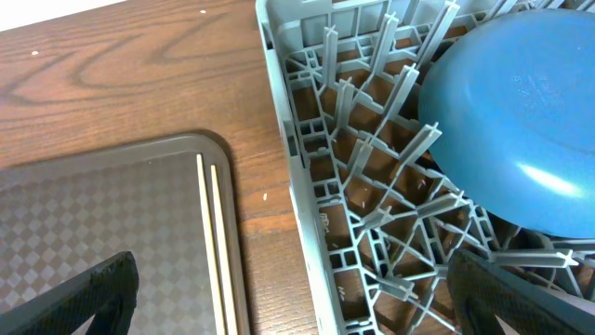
**Question:** Against the blue plate seen at (522, 122), is the serving tray seen at (93, 214) positioned right or left in this shot?
**Answer:** Left

**Question:** Going sideways, which direction moves the gripper away from the grey rack seen at (372, 185): right or left?
**Answer:** Left

**Question:** Would getting the serving tray seen at (93, 214) to the blue plate seen at (522, 122) involve moving it closer to the camera or farther from the camera?
**Answer:** Closer

**Question:** If the robot picked up the grey rack seen at (372, 185), which way would it have to carry it in the image to reach the blue plate seen at (522, 122), down or up?
**Answer:** Up

**Question:** Depth relative to the camera, the grey rack seen at (372, 185) vs the blue plate seen at (522, 122): closer or farther?
**Answer:** Farther

**Question:** Relative to the serving tray seen at (93, 214), is the blue plate seen at (522, 122) up or down in the image?
**Answer:** Up

